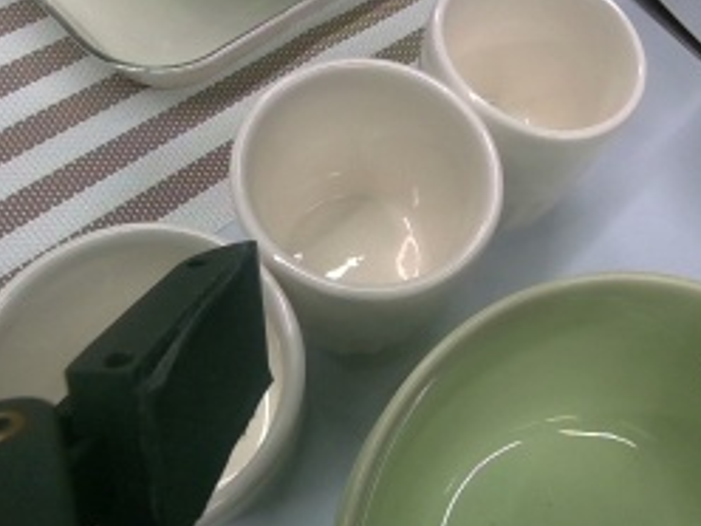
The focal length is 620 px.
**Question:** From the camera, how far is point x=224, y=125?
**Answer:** ~22.2 cm

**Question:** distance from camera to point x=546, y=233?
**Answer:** ~21.6 cm

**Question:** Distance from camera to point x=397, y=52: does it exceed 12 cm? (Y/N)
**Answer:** Y

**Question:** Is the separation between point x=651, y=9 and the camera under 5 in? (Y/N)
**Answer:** N

